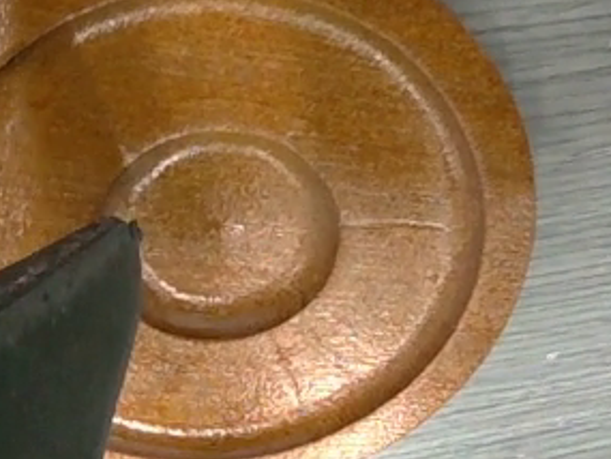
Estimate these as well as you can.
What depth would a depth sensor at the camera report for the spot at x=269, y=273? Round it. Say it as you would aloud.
Seventeen centimetres
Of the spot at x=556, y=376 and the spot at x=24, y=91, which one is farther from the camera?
The spot at x=556, y=376
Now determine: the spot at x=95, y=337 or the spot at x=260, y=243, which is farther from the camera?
The spot at x=260, y=243
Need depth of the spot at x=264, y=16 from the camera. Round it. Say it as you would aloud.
Fourteen centimetres
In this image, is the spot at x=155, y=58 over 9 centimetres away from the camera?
Yes
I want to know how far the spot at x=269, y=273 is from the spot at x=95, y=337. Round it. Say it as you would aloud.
Four centimetres
